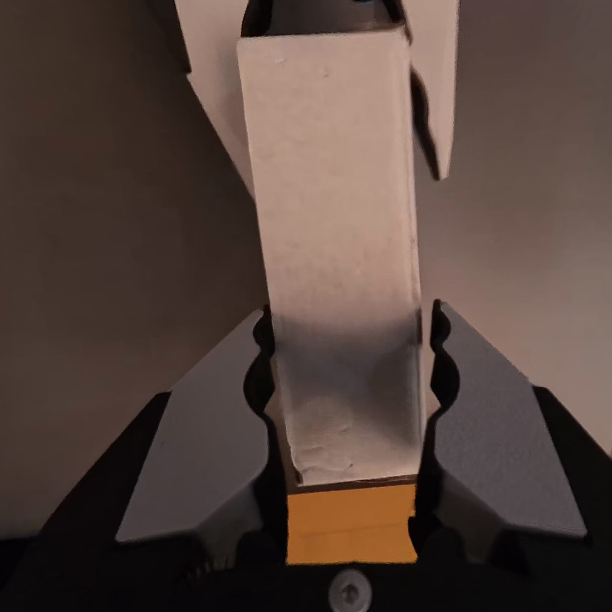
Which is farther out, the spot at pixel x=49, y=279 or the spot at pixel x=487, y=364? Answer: The spot at pixel x=49, y=279
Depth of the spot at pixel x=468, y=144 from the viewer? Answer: Approximately 24.1 centimeters
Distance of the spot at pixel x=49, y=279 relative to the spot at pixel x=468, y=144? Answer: Approximately 26.3 centimeters
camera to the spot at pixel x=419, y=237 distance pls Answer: Approximately 24.2 centimeters
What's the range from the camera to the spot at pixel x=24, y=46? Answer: Approximately 21.1 centimeters
